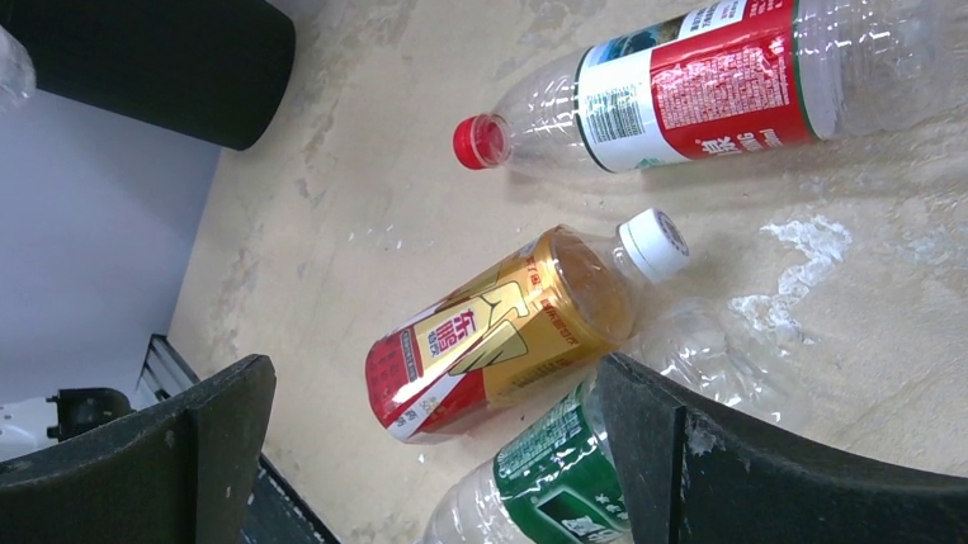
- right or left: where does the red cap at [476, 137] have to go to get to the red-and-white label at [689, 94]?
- Right
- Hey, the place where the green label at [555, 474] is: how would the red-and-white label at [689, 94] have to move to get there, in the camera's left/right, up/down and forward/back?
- Left 0.053 m, down 0.153 m, forward 0.005 m
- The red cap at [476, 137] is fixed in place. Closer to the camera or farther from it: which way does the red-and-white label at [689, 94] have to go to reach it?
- Farther
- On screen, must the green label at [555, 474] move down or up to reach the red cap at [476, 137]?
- Up
